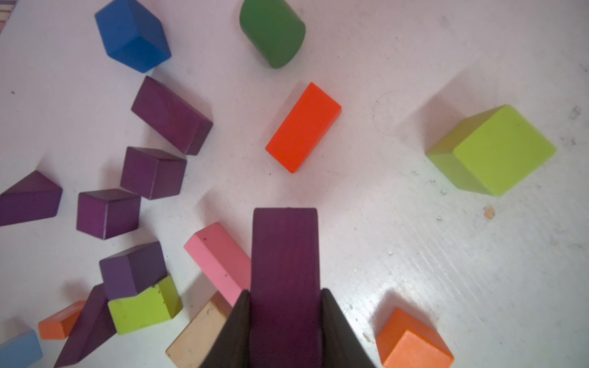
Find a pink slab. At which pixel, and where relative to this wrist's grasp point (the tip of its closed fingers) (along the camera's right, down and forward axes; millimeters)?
(219, 261), offset (-45, -1, 46)

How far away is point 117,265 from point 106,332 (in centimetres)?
7.5

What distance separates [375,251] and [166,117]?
178 mm

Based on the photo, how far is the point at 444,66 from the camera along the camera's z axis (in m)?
0.126

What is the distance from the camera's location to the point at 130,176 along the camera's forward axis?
0.150 meters

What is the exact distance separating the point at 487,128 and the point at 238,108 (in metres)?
0.149

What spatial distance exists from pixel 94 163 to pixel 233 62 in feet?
0.535

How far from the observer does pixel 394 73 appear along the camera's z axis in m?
0.133

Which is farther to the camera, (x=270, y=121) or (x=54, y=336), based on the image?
(x=54, y=336)

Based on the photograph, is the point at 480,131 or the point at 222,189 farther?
the point at 222,189

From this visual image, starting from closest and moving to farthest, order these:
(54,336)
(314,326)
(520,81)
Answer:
(314,326) → (520,81) → (54,336)

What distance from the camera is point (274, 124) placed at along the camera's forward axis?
15.3 centimetres

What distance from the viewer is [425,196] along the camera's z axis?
5.27 inches

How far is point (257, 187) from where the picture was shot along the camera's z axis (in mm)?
160

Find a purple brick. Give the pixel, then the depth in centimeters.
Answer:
(285, 248), 9.7 centimeters

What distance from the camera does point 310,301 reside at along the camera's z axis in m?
0.091

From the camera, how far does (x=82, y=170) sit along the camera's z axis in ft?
0.656

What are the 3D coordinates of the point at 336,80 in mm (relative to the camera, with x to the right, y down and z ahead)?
(36, -66, 141)

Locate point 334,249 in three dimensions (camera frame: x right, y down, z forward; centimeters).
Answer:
(3.6, 4.5, 15.0)
